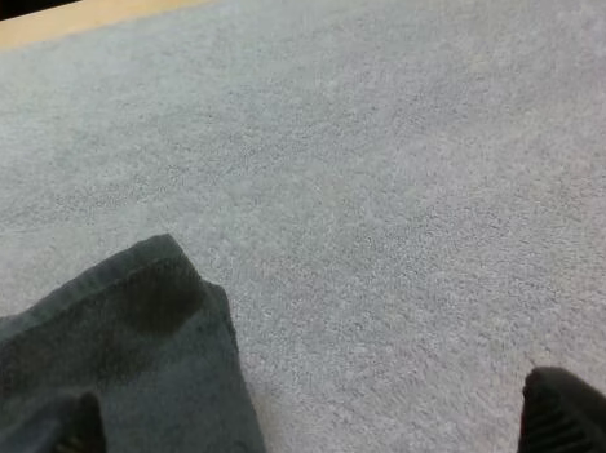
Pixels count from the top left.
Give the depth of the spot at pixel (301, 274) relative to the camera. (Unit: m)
It's roughly 0.419 metres from the lens.

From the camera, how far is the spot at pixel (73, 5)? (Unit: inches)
26.5 inches from the camera.

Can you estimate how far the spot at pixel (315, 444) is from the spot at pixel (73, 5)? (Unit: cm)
About 47.7 centimetres apart.

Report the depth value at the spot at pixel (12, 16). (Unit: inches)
It's 47.9 inches away.

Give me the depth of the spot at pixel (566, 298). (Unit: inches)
I'd estimate 15.2 inches.

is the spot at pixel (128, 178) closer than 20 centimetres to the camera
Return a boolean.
false

